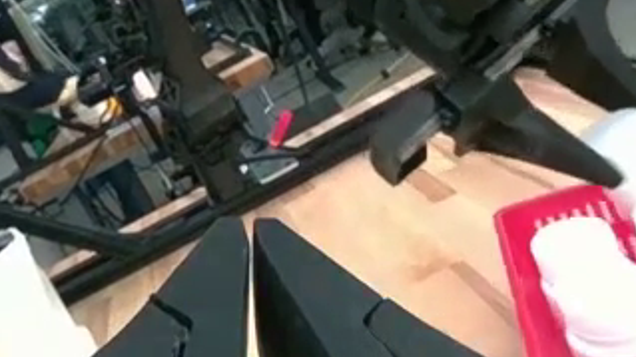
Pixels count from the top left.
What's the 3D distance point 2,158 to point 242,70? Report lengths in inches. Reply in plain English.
32.3 inches or so.
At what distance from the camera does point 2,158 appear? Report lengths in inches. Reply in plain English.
About 74.3 inches.
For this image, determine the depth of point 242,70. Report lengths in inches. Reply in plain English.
The camera is 67.9 inches from point 242,70.
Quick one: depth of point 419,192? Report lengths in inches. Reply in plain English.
Estimated at 24.3 inches.
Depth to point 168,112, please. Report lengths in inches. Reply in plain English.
27.9 inches from the camera.
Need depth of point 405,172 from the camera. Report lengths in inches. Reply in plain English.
That's 14.3 inches.
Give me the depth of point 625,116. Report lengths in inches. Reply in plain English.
Approximately 13.9 inches.
